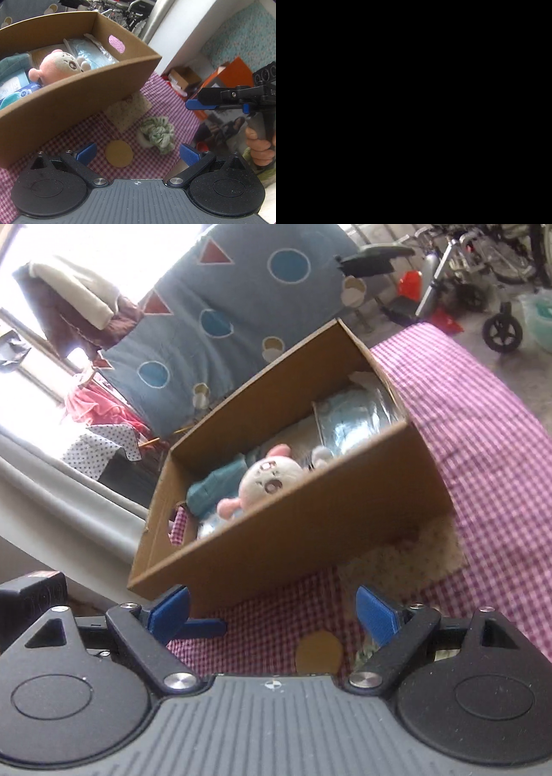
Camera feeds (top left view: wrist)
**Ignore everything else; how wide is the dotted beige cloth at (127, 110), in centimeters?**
5.7 cm

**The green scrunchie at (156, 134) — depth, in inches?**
9.3 in

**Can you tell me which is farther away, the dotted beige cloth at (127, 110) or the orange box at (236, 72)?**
the orange box

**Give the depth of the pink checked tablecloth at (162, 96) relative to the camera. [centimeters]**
36.3 cm

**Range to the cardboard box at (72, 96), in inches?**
5.8 in

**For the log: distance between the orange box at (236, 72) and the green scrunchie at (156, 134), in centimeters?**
62.4 cm

